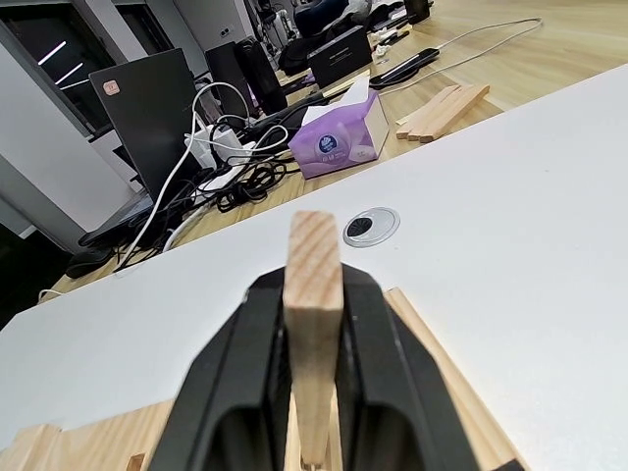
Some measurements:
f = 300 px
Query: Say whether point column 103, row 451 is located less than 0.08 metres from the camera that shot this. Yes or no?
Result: no
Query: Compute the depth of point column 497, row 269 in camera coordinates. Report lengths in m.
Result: It's roughly 0.203 metres from the lens.
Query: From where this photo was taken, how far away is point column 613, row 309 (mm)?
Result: Its depth is about 155 millimetres.
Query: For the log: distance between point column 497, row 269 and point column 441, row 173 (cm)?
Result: That's roughly 14.3 centimetres.
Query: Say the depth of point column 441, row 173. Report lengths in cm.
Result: Depth: 31.0 centimetres.
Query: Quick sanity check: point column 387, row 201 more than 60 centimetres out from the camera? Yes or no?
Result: no
